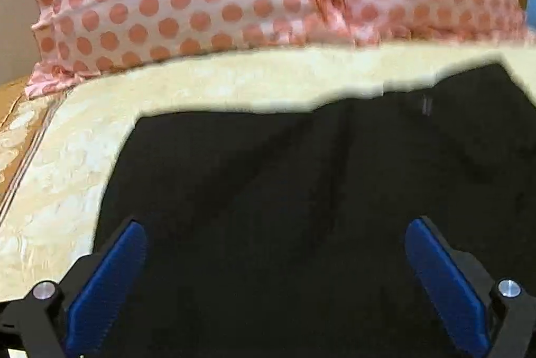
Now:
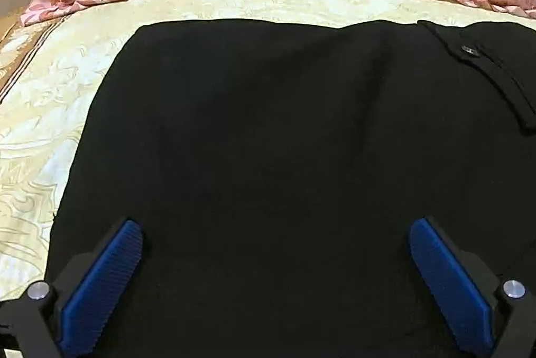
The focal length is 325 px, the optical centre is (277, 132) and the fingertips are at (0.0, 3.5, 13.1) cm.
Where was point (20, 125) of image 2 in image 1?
[41, 212]
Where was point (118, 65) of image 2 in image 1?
[124, 154]
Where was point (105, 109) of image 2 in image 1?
[116, 195]
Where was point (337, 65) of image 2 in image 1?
[311, 146]
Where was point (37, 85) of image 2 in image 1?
[50, 170]
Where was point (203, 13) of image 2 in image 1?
[197, 88]
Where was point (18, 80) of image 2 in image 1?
[32, 163]
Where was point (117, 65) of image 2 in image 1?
[123, 154]
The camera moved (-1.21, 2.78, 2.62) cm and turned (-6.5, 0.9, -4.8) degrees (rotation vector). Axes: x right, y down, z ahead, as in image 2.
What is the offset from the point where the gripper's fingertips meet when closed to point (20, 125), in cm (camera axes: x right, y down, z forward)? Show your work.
Same point in image 1: (41, 212)
Lens distortion: too large to triangulate
Estimated depth ≈ 16.9 cm
Right of the camera ≈ -17.4 cm
Down from the camera ≈ -0.4 cm
From the fingertips = (right, down, depth) - fingertips = (-17.4, -0.4, 16.9) - (0.0, 3.5, 13.1) = (-17.4, -3.9, 3.8) cm
Between the fingers? no
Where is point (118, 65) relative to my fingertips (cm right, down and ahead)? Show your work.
Same point in image 1: (124, 154)
Lens distortion: too large to triangulate
Estimated depth ≈ 16.7 cm
Right of the camera ≈ -9.1 cm
Down from the camera ≈ -3.8 cm
From the fingertips = (right, down, depth) - fingertips = (-9.1, -3.8, 16.7) - (0.0, 3.5, 13.1) = (-9.1, -7.3, 3.6) cm
Between the fingers? no
